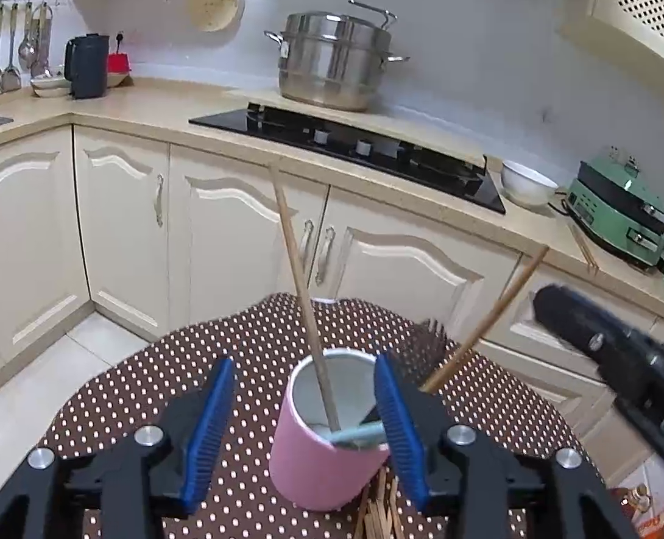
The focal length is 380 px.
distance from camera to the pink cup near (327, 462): 201 millimetres.
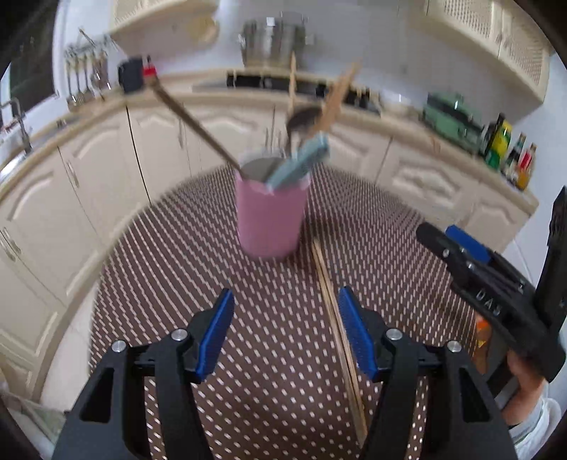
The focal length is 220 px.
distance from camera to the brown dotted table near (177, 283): 233 millimetres.
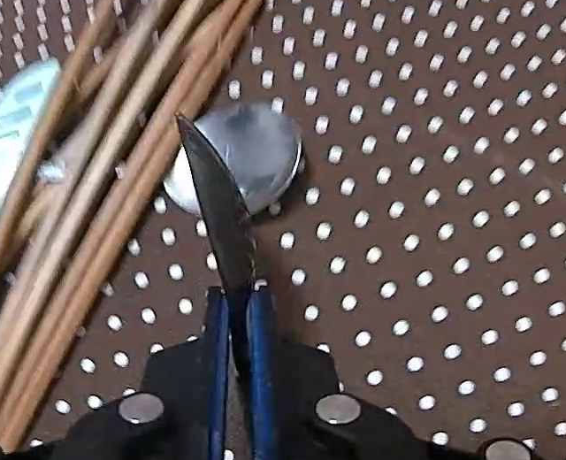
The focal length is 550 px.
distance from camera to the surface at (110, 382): 143 millimetres.
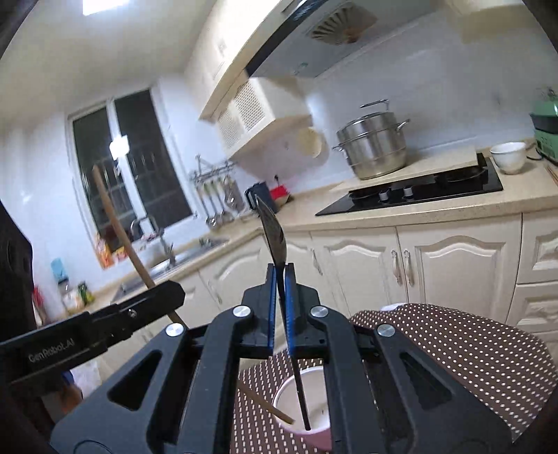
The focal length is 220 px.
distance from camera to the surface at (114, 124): 1282 millimetres.
